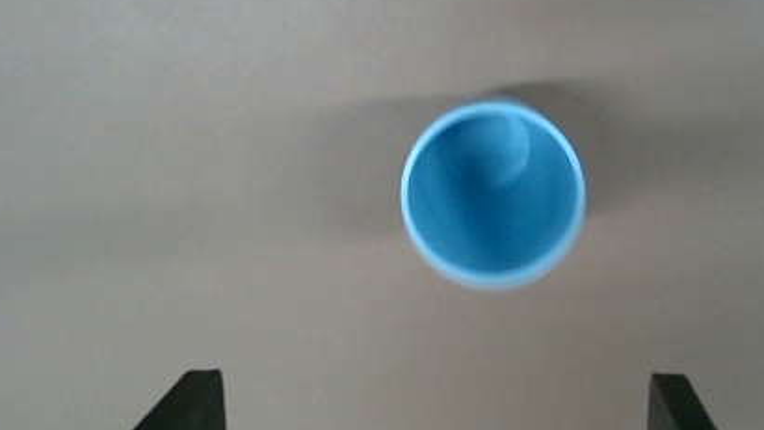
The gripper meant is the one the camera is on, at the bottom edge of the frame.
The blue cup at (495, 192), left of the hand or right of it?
Right
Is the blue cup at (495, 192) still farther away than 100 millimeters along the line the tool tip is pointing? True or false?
True
